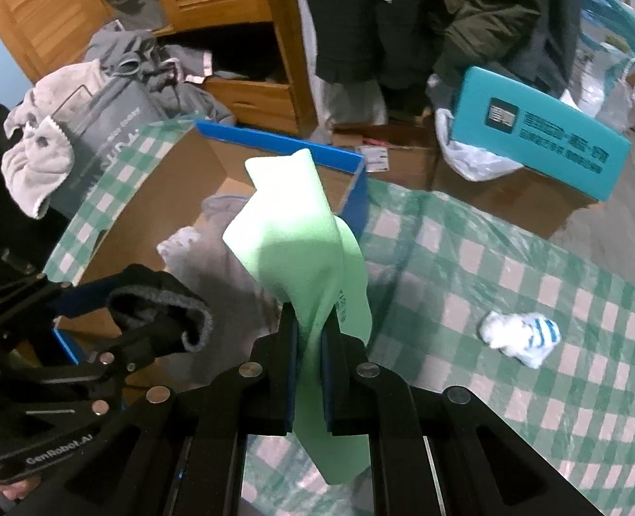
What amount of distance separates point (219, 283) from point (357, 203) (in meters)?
0.151

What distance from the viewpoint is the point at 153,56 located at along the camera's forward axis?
660 mm

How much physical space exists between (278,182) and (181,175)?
0.872 feet

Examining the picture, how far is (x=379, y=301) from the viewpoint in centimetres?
29.5

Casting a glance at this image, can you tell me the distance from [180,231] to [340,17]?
445 millimetres

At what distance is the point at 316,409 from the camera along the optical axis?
0.358 feet

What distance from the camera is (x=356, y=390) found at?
7.6cm

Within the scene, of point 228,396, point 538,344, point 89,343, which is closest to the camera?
point 228,396

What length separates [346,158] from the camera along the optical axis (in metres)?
0.259

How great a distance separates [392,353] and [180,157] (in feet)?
1.076

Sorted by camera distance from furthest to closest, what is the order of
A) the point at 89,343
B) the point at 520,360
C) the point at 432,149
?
the point at 432,149, the point at 89,343, the point at 520,360

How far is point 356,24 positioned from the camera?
15.61 inches

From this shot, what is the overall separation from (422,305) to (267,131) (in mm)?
849

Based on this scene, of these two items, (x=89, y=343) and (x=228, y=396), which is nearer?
(x=228, y=396)

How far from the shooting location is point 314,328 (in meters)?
0.105

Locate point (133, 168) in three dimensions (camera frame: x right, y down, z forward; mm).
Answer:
(-350, -166, 467)

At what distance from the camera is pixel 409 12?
0.352 metres

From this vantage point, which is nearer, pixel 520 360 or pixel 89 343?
pixel 520 360

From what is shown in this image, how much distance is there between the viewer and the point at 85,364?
0.091 m

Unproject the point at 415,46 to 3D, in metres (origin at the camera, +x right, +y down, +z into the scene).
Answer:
(0.177, -0.367, 0.404)

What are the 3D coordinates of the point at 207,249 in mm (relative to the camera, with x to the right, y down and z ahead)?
(-109, -8, 282)

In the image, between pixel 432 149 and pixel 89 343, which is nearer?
pixel 89 343

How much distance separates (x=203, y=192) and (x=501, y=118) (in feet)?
1.551
